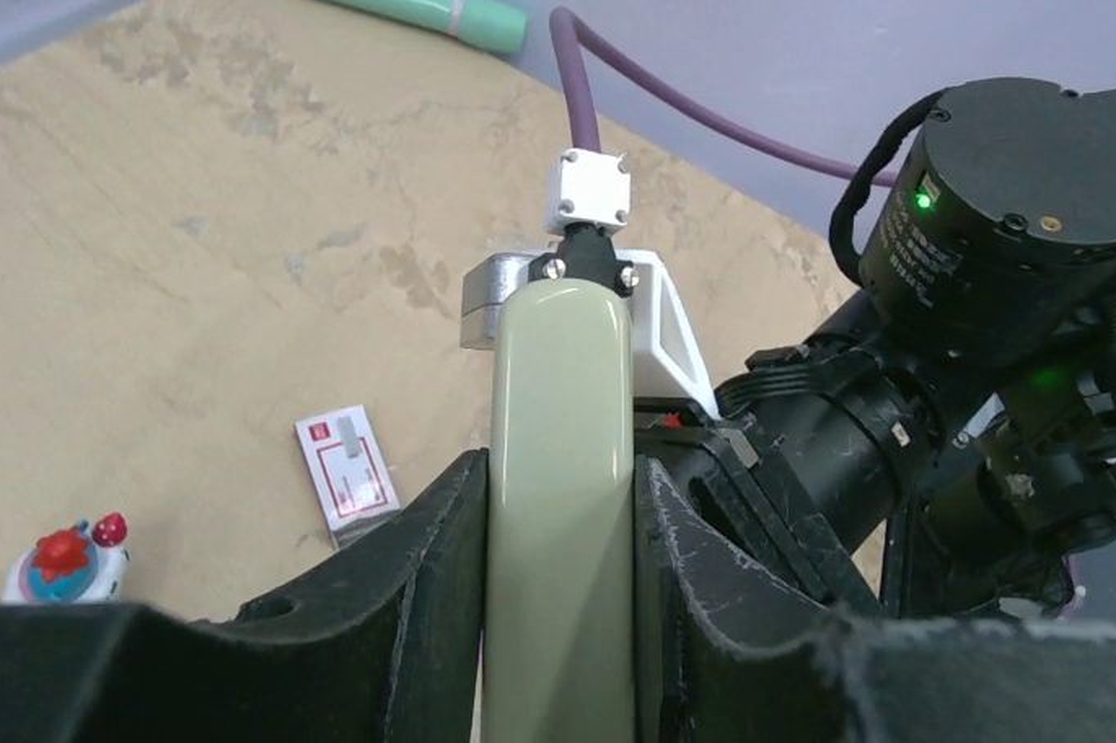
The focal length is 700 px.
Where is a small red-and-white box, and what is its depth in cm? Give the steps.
Pixel: (344, 471)
Edges: (315, 485), (382, 460)
Size in the image = √((382 − 315)² + (485 − 460)²) = 72 px
True size ≈ 3.7 cm
Distance from the camera = focal length × true size ÷ size in the image = 700 × 3.7 ÷ 72 = 36.0 cm
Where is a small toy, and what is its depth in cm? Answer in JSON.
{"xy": [65, 558], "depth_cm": 26.5}
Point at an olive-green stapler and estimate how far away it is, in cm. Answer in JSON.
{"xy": [556, 369], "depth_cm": 12.7}
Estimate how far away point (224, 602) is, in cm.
34.0
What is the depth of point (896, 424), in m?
0.20
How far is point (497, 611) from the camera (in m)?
0.12
